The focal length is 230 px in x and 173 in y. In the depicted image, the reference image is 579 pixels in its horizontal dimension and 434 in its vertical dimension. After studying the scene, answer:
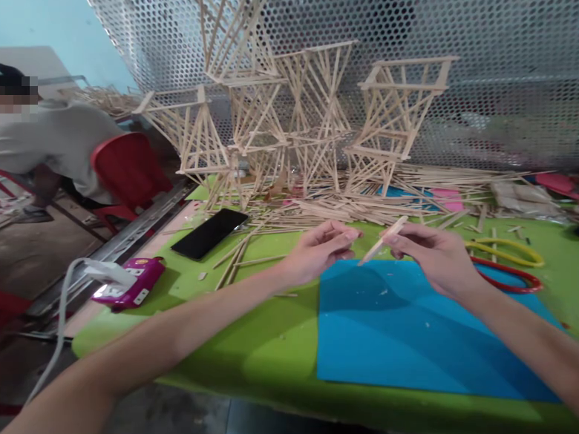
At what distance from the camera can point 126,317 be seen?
335 mm

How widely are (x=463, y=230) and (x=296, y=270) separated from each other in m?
0.355

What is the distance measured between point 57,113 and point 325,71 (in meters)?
1.230

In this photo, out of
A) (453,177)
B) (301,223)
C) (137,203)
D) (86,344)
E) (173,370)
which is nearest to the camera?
(173,370)

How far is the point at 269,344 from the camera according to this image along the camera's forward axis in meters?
0.283

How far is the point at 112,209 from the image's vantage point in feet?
4.595

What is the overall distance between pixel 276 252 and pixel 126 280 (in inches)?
9.25

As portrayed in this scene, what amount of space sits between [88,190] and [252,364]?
1.422 m

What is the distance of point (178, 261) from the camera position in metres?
0.426

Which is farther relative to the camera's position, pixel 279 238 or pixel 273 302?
pixel 279 238

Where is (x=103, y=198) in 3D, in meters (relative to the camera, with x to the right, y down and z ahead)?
(-0.974, -0.129, 1.257)

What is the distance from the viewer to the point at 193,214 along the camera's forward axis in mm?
556

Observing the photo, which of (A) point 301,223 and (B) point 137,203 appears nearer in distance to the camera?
(A) point 301,223

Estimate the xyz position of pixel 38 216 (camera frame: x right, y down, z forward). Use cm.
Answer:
(-154.6, -0.2, 147.6)

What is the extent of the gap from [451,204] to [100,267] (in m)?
0.653

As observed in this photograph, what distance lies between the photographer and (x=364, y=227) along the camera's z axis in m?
0.462

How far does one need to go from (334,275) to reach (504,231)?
34.9cm

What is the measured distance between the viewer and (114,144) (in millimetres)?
1196

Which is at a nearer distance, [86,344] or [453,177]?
[86,344]

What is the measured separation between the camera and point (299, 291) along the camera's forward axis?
34.9 cm

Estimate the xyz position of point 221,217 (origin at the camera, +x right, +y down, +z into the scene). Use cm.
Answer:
(-17.8, 0.1, 62.0)

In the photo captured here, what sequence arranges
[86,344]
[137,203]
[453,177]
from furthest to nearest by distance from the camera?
[137,203] > [453,177] > [86,344]

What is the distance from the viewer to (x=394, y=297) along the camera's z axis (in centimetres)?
32.7
